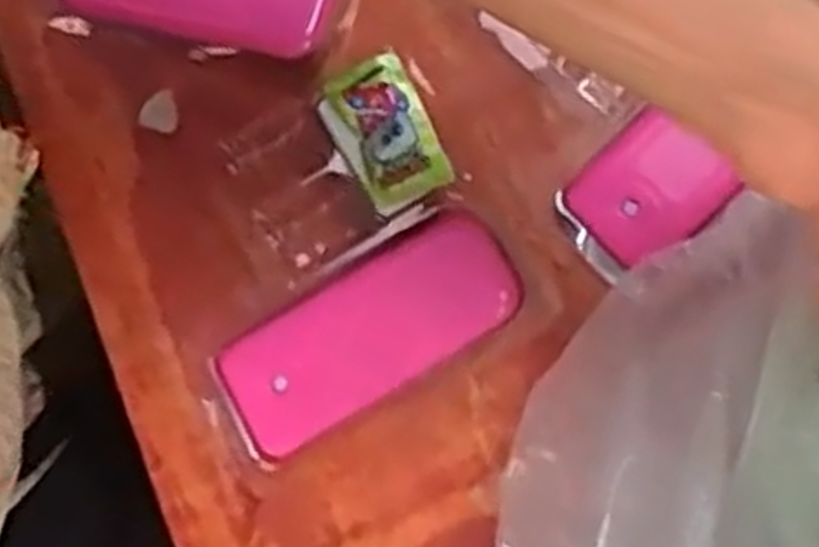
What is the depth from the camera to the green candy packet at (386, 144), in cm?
43.7
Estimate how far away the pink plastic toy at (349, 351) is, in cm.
42.2
